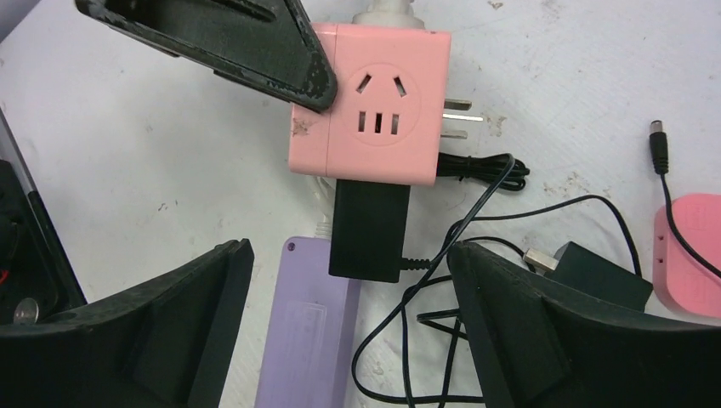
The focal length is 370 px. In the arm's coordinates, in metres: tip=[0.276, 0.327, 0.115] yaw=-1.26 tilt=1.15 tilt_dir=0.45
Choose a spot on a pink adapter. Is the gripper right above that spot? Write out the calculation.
Pink adapter: at (369, 140)
Going straight down, the gripper lands at: (363, 253)
Gap right in the picture ≈ 0.012 m
Gap up in the picture ≈ 0.039 m
Picture right, in the arm's axes = (cos(yaw), sin(yaw)) = (cos(-1.26), sin(-1.26)) = (0.306, -0.952)
Picture up, in the arm's axes = (-sin(yaw), cos(yaw)) = (0.952, 0.306)
Move = gap right × picture right + gap up × picture up = 0.012 × (0.306, -0.952) + 0.039 × (0.952, 0.306) = (0.041, 0.001) m
New position = tip + move = (0.276, 0.327) + (0.041, 0.001) = (0.317, 0.328) m
Length of the move = √(0.041² + 0.001²) = 0.041 m
Lined up (within 0.02 m)? 0.041 ≥ 0.02, so no
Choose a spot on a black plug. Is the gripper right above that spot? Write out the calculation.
Black plug: at (576, 267)
Going straight down, the gripper lands at: (363, 253)
Gap right in the picture ≈ 0.099 m
Gap up in the picture ≈ -0.005 m
Picture right, in the arm's axes = (cos(yaw), sin(yaw)) = (cos(-1.26), sin(-1.26)) = (0.306, -0.952)
Picture up, in the arm's axes = (-sin(yaw), cos(yaw)) = (0.952, 0.306)
Move = gap right × picture right + gap up × picture up = 0.099 × (0.306, -0.952) + (-0.005) × (0.952, 0.306) = (0.026, -0.096) m
New position = tip + move = (0.276, 0.327) + (0.026, -0.096) = (0.302, 0.231) m
Length of the move = √(0.026² + (-0.096)²) = 0.099 m
Lined up (within 0.02 m)? 0.099 ≥ 0.02, so no
